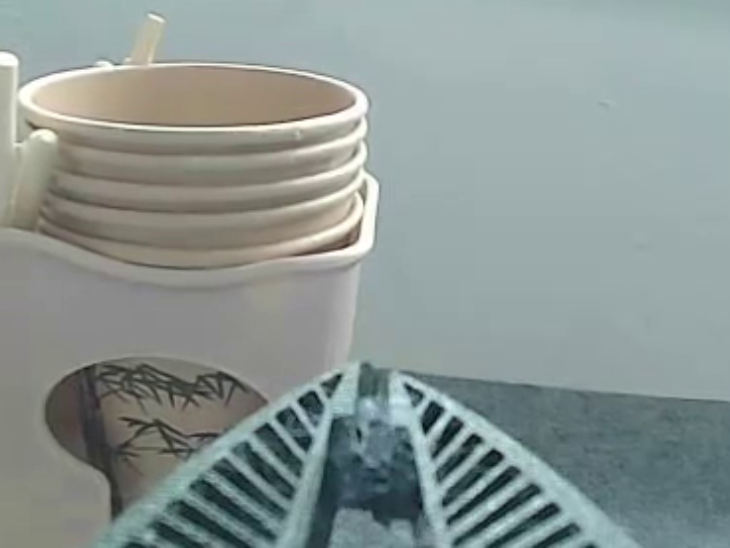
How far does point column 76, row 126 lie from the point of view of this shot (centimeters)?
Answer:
16.9 cm.
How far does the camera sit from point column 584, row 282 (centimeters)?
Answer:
46.5 cm.
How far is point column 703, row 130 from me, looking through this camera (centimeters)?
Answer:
43.0 cm.
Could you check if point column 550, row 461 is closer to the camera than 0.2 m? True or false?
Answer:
False.
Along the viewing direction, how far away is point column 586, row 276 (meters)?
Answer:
0.464 m.
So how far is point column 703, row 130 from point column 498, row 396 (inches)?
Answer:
6.7 in.
